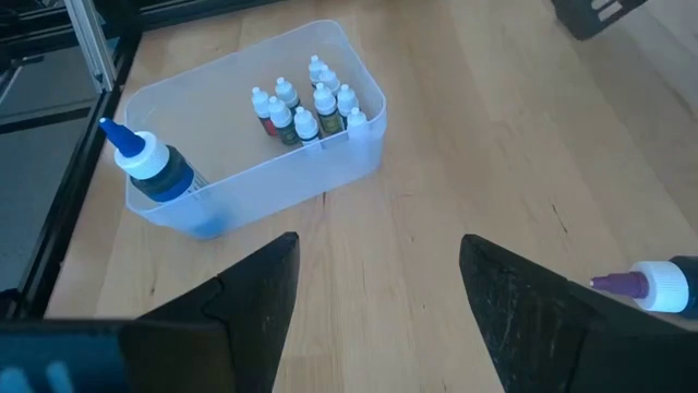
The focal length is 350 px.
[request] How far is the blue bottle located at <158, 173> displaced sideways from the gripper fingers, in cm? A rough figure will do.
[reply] 13 cm left.
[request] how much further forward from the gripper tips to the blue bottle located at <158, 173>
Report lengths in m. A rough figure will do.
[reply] ~0.11 m.
